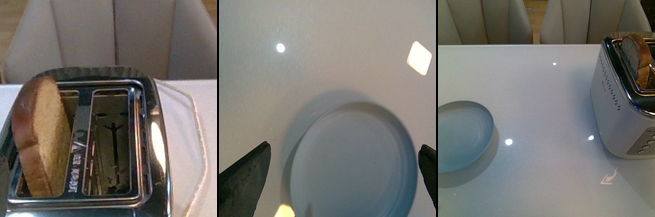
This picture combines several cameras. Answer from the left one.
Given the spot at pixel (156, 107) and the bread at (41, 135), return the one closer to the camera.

The bread at (41, 135) is nearer the lens.

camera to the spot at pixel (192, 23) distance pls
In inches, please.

Roughly 32.7 inches from the viewpoint.

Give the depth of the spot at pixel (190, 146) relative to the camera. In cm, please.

Its depth is about 59.5 centimetres.

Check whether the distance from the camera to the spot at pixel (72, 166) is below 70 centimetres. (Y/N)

Y.

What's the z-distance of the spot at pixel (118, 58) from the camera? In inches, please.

Depth: 36.4 inches.

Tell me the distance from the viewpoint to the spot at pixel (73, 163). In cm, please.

About 32.0 centimetres from the camera.

